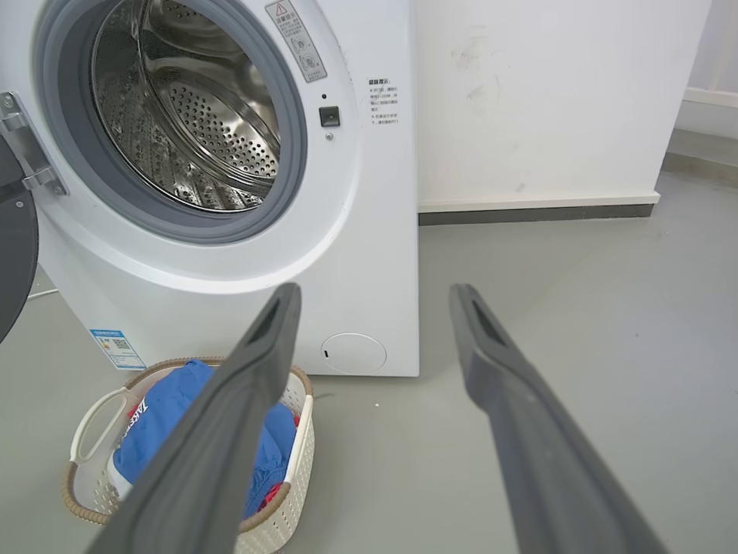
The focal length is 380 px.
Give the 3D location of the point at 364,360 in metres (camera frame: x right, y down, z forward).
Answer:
(-0.009, 0.146, 0.667)

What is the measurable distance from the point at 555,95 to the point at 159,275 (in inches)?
37.78

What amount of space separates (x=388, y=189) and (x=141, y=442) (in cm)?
49.1

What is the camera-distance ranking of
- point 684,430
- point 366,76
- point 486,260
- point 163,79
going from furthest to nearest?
point 486,260, point 163,79, point 684,430, point 366,76

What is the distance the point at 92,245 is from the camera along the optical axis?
0.572 metres

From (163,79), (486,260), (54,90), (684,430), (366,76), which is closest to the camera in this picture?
(366,76)

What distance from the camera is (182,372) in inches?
22.52

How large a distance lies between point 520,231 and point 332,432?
2.529 feet

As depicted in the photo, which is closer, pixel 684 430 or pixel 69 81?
pixel 69 81

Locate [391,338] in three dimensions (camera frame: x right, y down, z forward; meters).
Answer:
(0.036, 0.100, 0.626)

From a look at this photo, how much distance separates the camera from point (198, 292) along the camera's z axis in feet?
1.968

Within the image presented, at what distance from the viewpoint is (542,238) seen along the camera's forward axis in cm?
105.0

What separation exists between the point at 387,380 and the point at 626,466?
1.308ft

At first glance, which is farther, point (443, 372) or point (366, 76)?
point (443, 372)

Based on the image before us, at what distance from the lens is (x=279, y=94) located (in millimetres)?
423

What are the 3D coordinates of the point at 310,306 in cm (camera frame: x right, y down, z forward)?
(-9.3, 4.6, 59.5)

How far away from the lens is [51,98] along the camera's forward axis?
0.454 meters

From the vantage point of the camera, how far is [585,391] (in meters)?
0.666

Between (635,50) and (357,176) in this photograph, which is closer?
(357,176)

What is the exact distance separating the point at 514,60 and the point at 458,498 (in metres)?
0.918

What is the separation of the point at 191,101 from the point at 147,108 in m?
0.094

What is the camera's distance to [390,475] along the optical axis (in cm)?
58.3

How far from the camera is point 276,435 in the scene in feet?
1.782
